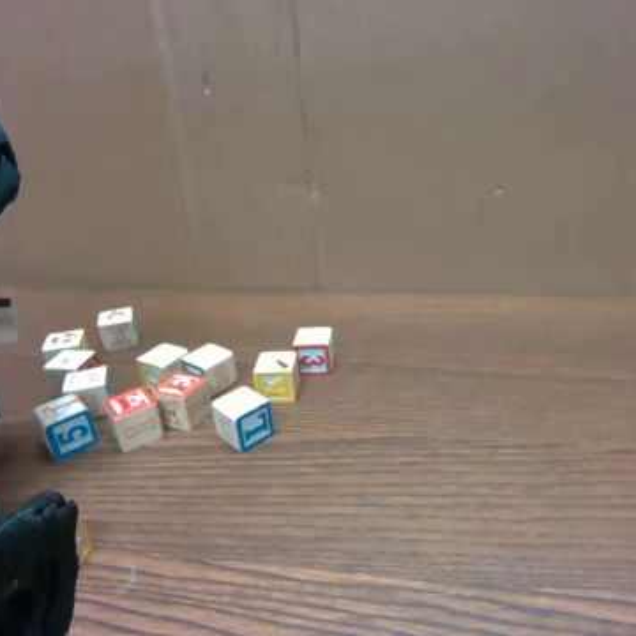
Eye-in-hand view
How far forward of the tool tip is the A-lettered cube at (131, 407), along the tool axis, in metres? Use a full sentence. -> The axial distance from the jaws to the A-lettered cube at (131, 407) is 0.268 metres.
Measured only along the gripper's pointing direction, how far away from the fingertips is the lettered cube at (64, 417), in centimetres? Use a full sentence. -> For the fingertips to be even with the lettered cube at (64, 417), the arm must advance 26.1 centimetres.
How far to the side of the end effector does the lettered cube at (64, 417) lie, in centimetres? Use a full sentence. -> Measured sideways from the fingers, the position of the lettered cube at (64, 417) is 22.4 centimetres to the left.
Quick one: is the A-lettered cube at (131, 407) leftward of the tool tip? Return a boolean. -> True
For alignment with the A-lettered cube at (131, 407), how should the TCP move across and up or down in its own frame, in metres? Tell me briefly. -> Shift 0.178 metres to the left and 0.155 metres down.
